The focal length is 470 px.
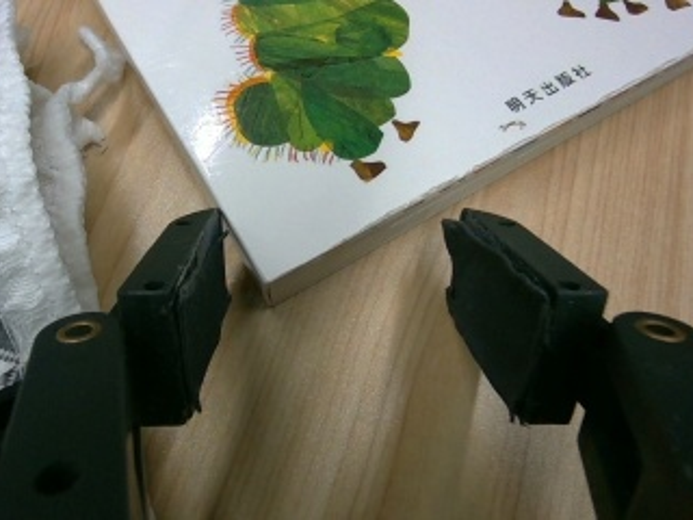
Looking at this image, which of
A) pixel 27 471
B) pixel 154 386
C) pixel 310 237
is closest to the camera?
pixel 27 471

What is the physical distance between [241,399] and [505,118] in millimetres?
84

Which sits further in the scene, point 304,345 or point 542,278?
point 304,345

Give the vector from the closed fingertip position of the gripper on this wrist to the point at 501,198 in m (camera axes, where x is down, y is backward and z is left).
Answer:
(-0.017, -0.007, -0.037)

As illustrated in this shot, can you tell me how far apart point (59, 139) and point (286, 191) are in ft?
0.16

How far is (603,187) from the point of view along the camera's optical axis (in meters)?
0.12

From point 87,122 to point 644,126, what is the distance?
0.488 feet

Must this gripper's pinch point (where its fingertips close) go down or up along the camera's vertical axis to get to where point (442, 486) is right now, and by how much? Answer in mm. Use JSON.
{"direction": "down", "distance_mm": 43}

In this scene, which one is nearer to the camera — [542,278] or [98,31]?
[542,278]

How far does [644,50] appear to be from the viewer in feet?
0.40

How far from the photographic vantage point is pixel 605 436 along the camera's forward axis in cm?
6.5

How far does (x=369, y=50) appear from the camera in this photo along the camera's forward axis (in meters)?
0.11

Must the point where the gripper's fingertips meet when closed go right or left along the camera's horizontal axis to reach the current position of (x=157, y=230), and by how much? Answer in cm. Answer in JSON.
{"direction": "left", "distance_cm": 4.7}

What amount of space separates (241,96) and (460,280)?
0.203 feet

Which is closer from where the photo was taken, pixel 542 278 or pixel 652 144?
pixel 542 278

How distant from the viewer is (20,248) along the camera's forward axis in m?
0.08

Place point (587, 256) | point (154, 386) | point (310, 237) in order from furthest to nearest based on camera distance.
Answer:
1. point (587, 256)
2. point (310, 237)
3. point (154, 386)

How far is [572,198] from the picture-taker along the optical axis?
123 mm

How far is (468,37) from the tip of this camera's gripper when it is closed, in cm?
6.1

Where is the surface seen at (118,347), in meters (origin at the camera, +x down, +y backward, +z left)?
(0.011, -0.058, 0.029)

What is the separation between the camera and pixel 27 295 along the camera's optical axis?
83 millimetres

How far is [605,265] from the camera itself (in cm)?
11.7

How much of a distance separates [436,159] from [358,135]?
0.68 inches

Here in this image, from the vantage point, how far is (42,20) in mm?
132

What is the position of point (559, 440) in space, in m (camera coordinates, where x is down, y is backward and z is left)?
(0.038, -0.101, -0.044)

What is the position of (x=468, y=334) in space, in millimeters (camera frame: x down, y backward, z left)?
(14, -90, -23)
